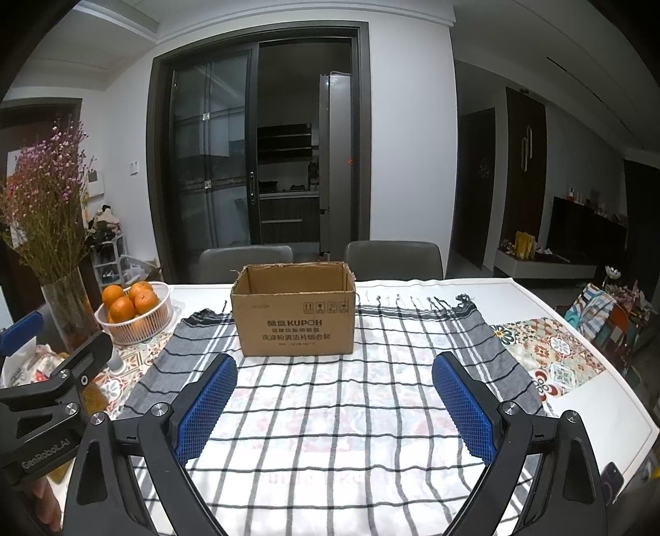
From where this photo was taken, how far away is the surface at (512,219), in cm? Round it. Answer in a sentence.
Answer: The camera sees the surface at (512,219) at a depth of 232 cm.
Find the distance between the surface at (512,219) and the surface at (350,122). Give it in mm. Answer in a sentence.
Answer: Between the surface at (512,219) and the surface at (350,122), the distance is 2124 mm.
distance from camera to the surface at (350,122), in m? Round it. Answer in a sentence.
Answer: Seen from the camera, the surface at (350,122) lies at a depth of 1.51 m.
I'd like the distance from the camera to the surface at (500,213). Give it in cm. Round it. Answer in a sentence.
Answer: Relative to the camera, the surface at (500,213) sits at a depth of 237 cm.
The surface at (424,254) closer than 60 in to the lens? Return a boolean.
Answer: true
